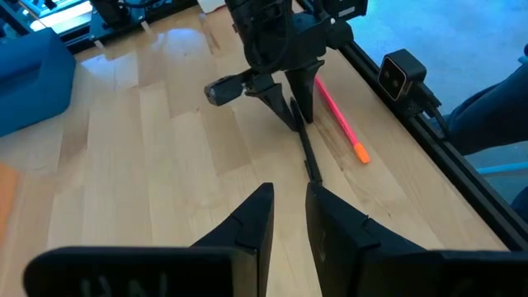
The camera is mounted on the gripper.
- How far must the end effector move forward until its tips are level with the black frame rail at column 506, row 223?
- 0.115 m
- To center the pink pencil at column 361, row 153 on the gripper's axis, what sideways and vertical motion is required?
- 0.100 m right; 0.054 m down
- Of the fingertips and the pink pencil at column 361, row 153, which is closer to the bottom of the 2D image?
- The fingertips
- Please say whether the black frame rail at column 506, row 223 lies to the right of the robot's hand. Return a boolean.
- True
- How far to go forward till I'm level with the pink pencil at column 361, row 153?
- 0.195 m
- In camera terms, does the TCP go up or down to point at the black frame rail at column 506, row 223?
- Down
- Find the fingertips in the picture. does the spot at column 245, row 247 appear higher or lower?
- Lower
